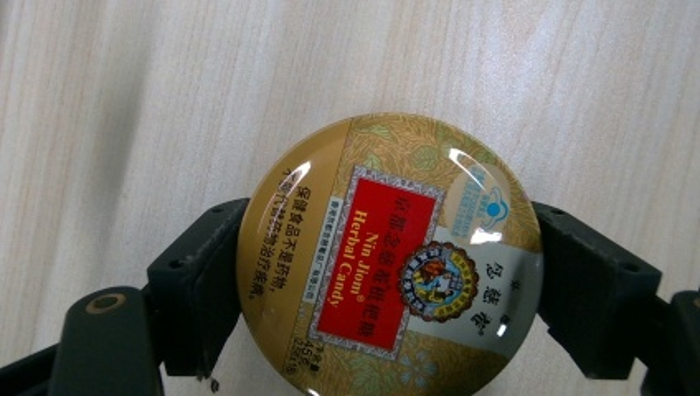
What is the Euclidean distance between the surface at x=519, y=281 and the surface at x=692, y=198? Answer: Around 0.079m
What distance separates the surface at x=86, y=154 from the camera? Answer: Around 0.104m
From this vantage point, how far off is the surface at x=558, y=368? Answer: Around 0.107m
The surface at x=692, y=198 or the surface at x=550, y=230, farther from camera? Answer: The surface at x=692, y=198
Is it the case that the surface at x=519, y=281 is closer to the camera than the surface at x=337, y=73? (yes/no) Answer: Yes
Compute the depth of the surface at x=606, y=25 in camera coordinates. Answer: Around 0.104m
